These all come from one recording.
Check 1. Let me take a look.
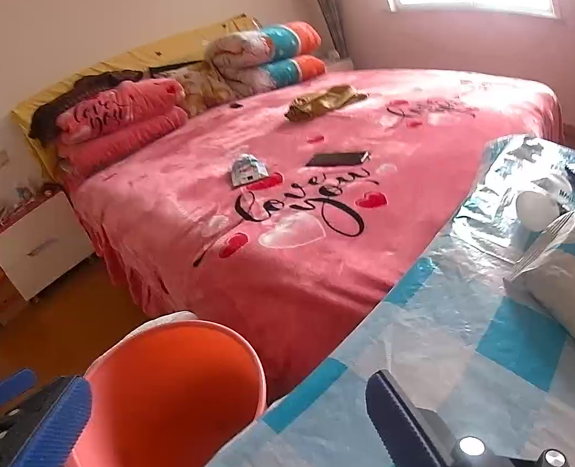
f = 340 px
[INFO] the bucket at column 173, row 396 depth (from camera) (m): 0.384
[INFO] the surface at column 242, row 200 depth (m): 0.684
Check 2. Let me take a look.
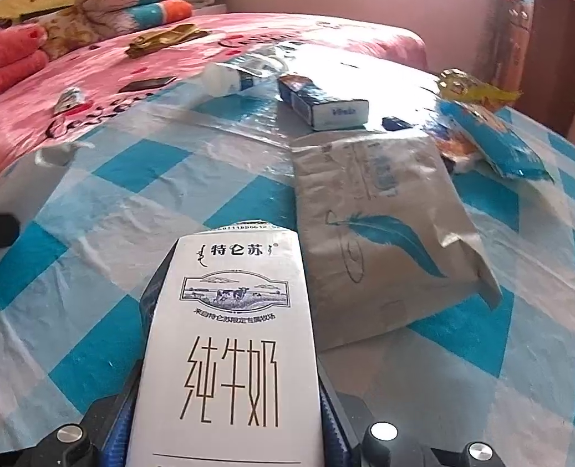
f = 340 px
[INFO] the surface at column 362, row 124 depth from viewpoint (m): 0.273
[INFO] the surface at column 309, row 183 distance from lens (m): 0.179
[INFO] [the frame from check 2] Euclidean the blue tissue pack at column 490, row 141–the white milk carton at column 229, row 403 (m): 0.261
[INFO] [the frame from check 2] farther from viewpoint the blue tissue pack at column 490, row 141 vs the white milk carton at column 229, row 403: blue tissue pack
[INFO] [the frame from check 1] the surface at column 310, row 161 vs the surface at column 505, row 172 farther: surface at column 310, row 161
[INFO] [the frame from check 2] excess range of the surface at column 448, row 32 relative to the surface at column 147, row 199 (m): 1.828
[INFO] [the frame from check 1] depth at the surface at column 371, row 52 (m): 2.729
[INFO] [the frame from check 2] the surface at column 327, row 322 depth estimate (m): 0.138
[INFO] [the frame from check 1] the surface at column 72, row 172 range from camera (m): 1.466
